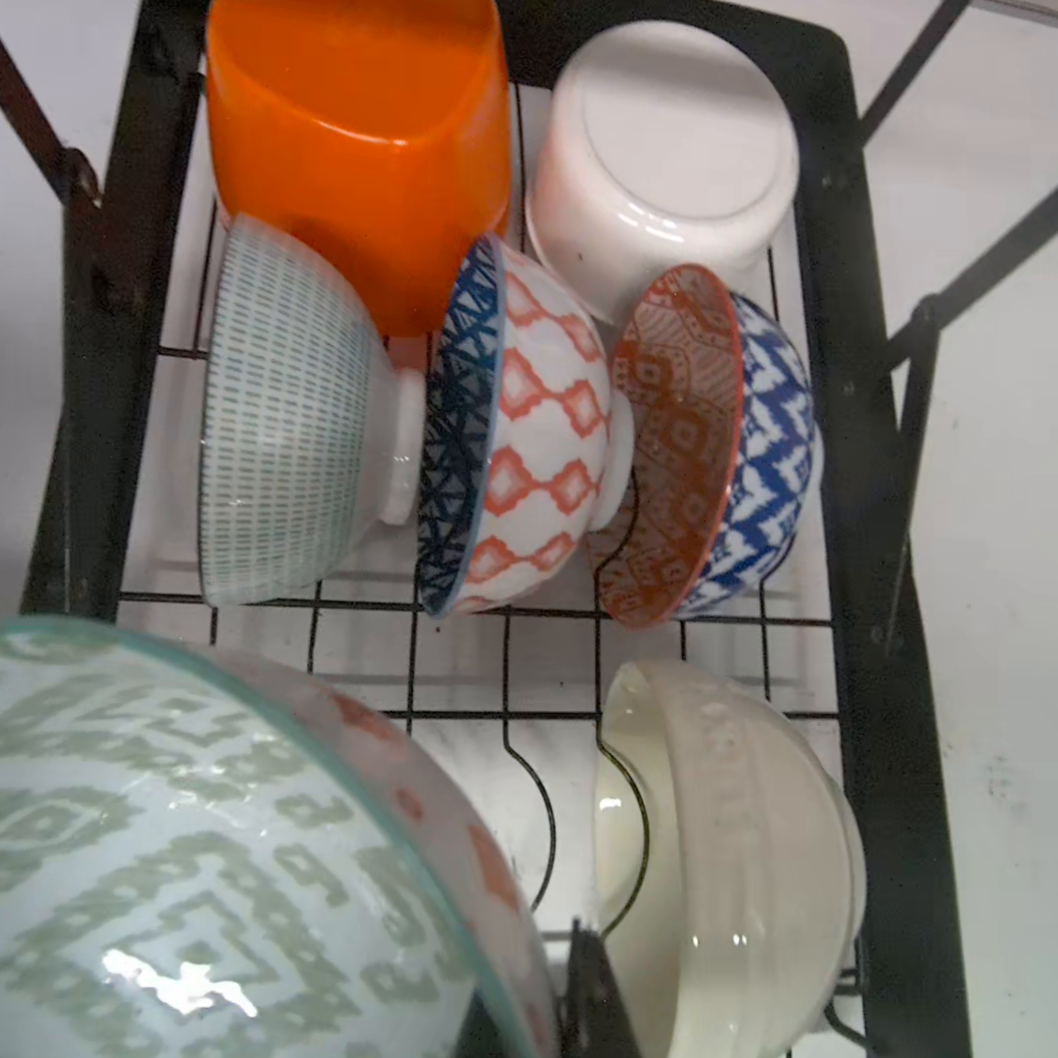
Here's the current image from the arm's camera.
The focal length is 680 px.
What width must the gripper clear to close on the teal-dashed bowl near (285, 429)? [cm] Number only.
5.8

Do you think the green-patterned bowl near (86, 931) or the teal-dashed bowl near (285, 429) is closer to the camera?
green-patterned bowl

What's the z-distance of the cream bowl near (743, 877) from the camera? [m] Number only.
0.161

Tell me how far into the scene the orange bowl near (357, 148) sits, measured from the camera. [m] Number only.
0.203

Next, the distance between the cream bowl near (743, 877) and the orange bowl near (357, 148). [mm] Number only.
218

